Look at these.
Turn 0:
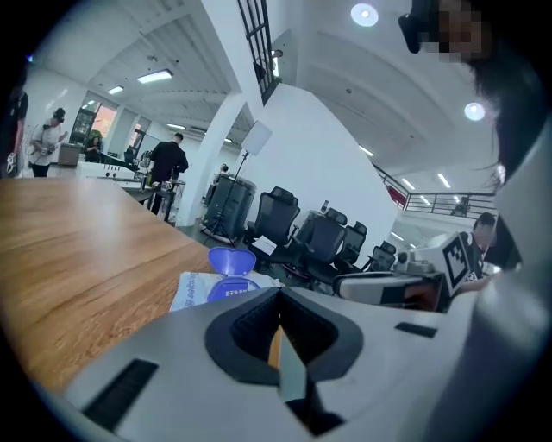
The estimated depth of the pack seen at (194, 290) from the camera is 0.19 meters.
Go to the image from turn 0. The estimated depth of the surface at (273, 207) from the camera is 1.76 meters.
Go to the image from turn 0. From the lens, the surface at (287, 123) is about 2.42 meters away.
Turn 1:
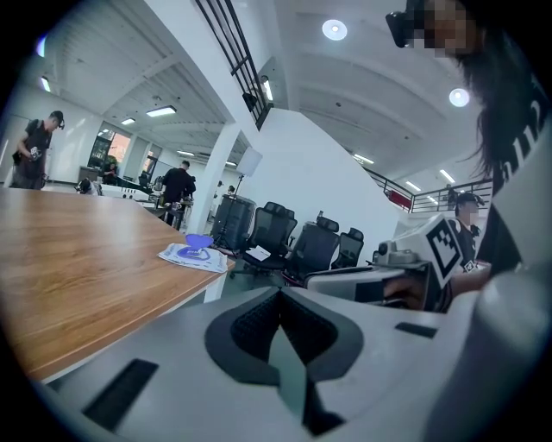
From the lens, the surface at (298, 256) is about 1.54 meters away.
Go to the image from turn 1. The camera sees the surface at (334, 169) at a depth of 2.73 meters.
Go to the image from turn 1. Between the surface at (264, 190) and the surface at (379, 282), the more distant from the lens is the surface at (264, 190).
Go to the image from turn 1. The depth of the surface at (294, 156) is 2.82 meters.
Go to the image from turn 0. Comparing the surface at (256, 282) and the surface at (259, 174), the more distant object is the surface at (259, 174).
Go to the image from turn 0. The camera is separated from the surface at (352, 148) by 2.48 meters.
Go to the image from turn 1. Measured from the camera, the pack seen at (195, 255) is 0.39 meters away.
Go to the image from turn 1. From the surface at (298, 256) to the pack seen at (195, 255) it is 1.30 meters.
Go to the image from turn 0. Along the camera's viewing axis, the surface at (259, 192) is 2.59 meters out.
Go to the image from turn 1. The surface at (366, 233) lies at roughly 2.64 meters from the camera.
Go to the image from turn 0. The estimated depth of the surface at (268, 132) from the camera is 1.53 meters.
